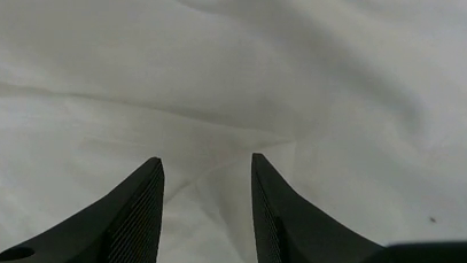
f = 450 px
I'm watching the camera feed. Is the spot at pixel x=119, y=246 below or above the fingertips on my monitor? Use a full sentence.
In the picture, the spot at pixel x=119, y=246 is below the fingertips.
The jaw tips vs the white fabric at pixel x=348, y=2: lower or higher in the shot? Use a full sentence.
In the shot, the jaw tips appear lower than the white fabric at pixel x=348, y=2.
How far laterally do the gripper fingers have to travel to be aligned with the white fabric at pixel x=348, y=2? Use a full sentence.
Centering the tool tip on the white fabric calls for a sideways translation of 5.2 centimetres right.
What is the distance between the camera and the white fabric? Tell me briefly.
The white fabric sits 16.7 centimetres from the camera.
